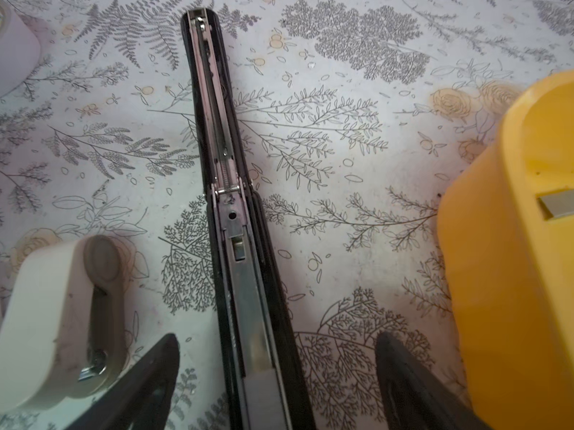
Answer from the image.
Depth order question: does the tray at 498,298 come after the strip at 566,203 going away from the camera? No
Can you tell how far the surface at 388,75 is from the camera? 18.9 cm
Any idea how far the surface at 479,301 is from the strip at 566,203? 9.6 cm
